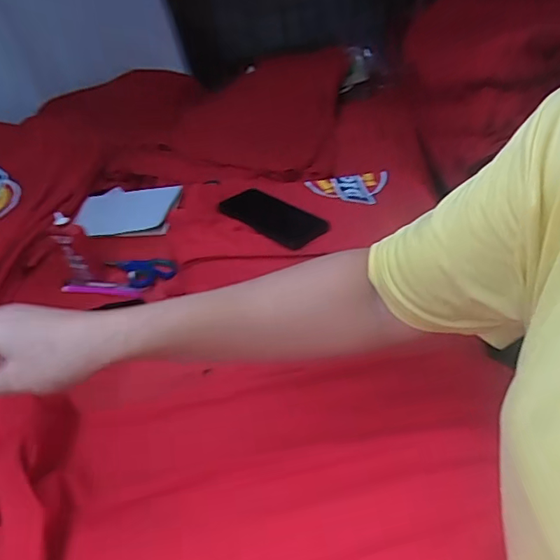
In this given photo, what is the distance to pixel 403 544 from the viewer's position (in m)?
0.37

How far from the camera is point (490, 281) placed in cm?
29.5

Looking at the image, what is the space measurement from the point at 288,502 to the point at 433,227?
25.6 centimetres

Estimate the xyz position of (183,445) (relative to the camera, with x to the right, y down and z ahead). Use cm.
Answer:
(-9.1, 15.7, 45.9)

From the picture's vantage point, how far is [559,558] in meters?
0.23

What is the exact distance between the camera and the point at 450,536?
14.32 inches

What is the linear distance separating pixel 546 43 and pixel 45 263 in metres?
0.83

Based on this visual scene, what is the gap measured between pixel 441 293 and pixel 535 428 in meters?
0.10

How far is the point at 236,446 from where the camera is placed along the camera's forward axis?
1.480 ft

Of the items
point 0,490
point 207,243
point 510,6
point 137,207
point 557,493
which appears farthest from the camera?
point 510,6

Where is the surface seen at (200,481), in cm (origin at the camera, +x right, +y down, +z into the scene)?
(-7.1, 18.0, 43.3)

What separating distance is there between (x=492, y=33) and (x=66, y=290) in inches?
42.42

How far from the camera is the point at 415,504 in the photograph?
0.39m

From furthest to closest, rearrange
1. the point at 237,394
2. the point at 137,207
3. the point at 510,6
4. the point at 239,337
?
the point at 510,6 → the point at 137,207 → the point at 237,394 → the point at 239,337

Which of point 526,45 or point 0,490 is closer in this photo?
point 0,490

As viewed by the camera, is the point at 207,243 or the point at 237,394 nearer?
the point at 237,394

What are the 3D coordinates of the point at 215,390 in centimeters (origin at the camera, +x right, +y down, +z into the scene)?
(-6.5, 11.2, 48.8)

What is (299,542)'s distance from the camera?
38.2cm

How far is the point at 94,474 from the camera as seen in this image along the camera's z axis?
1.441ft

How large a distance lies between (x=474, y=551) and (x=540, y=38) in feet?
2.22

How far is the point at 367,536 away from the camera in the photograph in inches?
14.78

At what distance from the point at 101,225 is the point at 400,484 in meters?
0.84

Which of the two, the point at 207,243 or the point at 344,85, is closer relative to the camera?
the point at 207,243
